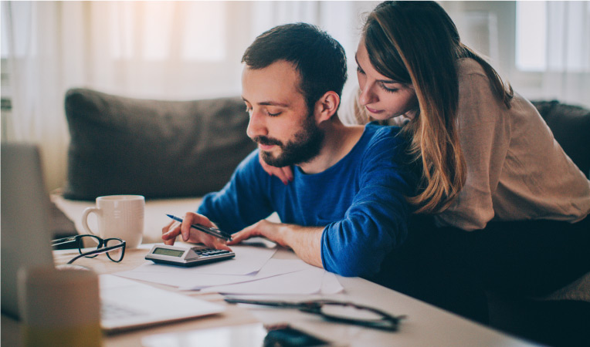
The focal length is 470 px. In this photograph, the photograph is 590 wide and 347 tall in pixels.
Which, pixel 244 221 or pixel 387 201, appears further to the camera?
pixel 244 221

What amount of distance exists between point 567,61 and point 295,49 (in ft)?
8.87

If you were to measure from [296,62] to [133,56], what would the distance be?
1.60 meters

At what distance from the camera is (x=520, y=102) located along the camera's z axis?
1249mm

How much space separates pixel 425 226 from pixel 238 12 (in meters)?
1.89

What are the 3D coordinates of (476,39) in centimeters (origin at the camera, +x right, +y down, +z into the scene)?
(121, -90, 314)

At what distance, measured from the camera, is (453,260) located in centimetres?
114

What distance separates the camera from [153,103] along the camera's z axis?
7.45ft

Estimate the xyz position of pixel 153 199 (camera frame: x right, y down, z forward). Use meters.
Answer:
(-0.66, 0.12, 2.17)

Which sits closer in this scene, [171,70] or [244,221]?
[244,221]

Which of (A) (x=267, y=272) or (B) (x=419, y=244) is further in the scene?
(B) (x=419, y=244)

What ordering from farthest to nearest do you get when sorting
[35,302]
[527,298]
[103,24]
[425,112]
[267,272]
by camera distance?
[103,24], [527,298], [425,112], [267,272], [35,302]

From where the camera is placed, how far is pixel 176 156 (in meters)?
2.19

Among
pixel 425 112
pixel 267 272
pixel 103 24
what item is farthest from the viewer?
pixel 103 24

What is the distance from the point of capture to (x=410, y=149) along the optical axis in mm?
1120

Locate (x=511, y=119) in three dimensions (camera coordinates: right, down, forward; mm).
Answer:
(556, -138, 1202)

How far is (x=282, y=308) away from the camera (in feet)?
2.02

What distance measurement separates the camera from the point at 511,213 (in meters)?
1.27

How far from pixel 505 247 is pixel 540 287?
16 cm

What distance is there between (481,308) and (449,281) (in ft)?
0.31

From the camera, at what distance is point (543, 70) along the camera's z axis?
3158 mm

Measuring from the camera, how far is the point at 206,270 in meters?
0.84

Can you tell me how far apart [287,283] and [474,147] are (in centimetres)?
60
